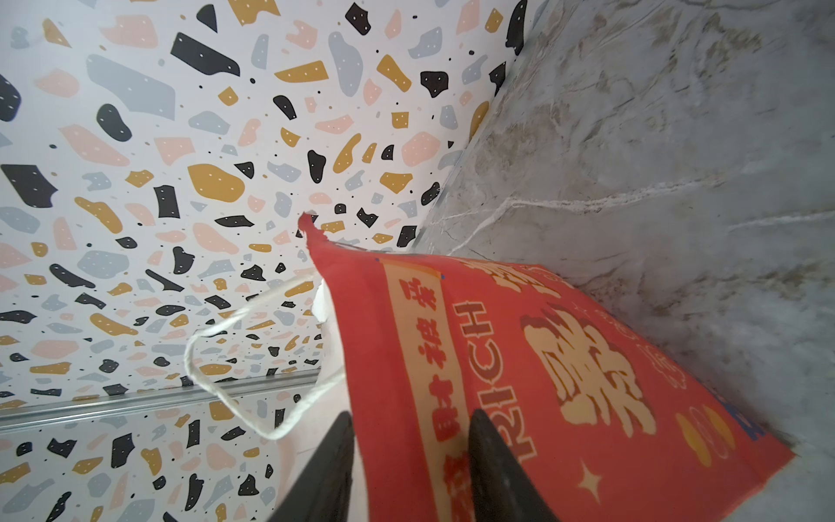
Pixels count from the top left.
**What is the current distance between the fingertips and the red paper bag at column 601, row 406, in metres? Format: JSON**
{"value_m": 0.082}

